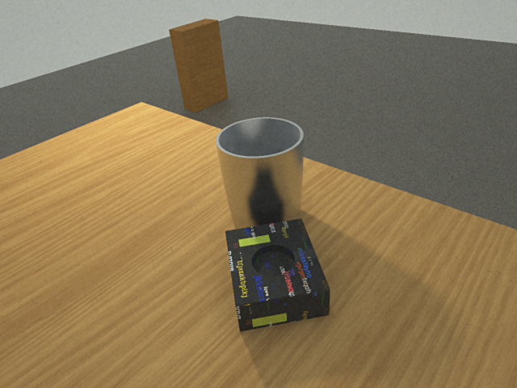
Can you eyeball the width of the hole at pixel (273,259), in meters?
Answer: 0.039 m
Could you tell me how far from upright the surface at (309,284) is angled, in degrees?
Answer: 90°
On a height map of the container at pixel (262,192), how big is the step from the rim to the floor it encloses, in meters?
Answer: 0.102 m
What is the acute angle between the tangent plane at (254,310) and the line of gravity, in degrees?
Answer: 0°
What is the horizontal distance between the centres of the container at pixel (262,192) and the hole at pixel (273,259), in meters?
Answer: 0.102 m
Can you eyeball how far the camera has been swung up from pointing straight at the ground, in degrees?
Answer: 55°
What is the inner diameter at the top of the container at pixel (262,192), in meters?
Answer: 0.082 m
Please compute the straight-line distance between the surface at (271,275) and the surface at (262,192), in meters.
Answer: 0.081 m
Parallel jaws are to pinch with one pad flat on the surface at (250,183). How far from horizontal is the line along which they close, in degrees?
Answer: 2°
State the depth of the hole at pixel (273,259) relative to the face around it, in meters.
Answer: 0.008 m
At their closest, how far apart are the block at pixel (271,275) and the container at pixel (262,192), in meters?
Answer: 0.009 m
